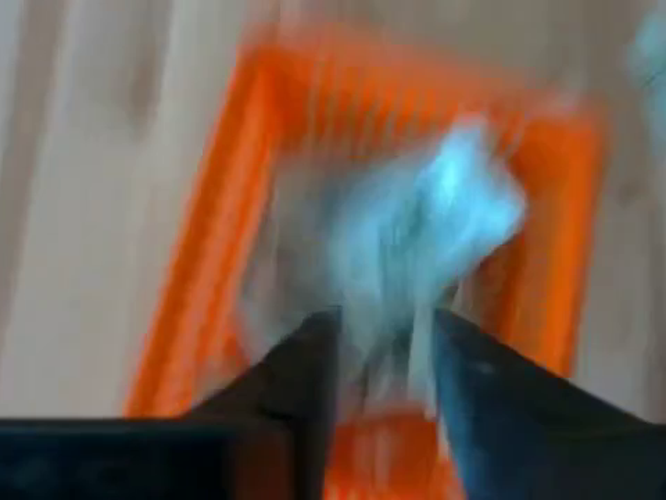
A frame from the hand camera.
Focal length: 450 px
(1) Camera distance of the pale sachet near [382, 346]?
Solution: 159 millimetres
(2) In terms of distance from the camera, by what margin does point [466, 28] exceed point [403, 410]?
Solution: 48 millimetres
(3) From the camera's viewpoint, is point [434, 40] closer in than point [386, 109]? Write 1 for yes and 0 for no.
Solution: 0
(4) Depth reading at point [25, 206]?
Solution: 182 millimetres
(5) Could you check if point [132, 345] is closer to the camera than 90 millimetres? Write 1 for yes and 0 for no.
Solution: 0
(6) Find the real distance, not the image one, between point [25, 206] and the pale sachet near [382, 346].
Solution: 150 millimetres
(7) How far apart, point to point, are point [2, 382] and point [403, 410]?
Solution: 148 millimetres
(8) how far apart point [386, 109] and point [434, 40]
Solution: 81 millimetres
